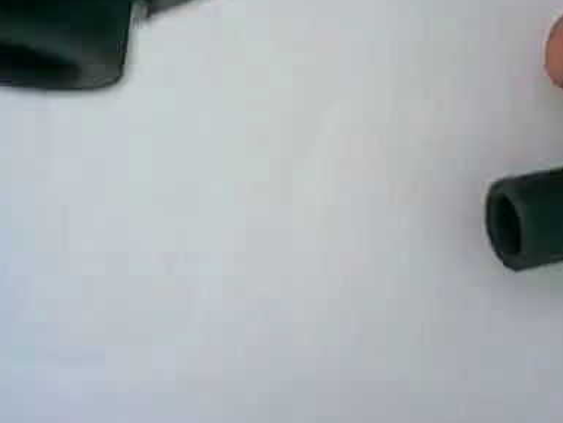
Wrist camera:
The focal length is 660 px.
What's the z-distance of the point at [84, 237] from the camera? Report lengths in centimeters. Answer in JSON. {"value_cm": 29.6}
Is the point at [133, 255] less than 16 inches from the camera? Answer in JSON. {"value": true}
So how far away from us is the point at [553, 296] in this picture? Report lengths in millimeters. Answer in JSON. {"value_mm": 271}
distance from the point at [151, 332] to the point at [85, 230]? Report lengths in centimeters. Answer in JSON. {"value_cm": 5.3}
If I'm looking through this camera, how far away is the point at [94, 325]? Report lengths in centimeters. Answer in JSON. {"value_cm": 29.6}
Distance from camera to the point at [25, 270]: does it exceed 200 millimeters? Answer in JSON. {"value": true}
